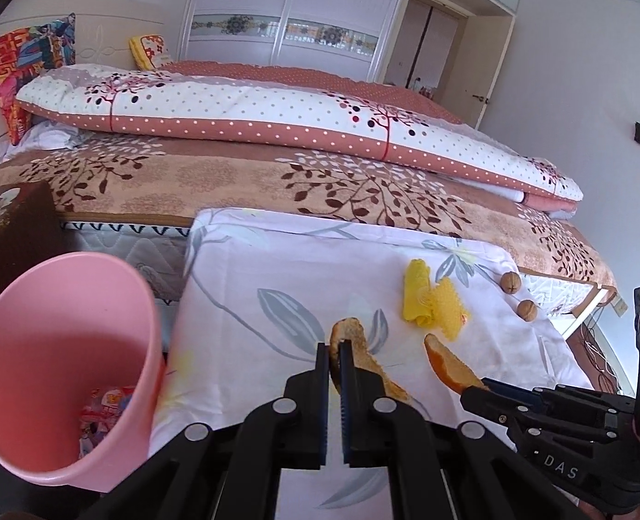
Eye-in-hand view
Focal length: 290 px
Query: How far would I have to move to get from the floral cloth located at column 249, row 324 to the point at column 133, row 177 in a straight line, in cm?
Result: 34.9 cm
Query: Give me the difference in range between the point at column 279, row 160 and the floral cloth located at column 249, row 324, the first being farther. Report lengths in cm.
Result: 25.8 cm
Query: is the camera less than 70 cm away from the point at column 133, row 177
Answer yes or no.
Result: yes
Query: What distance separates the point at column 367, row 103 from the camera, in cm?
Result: 57.6 cm
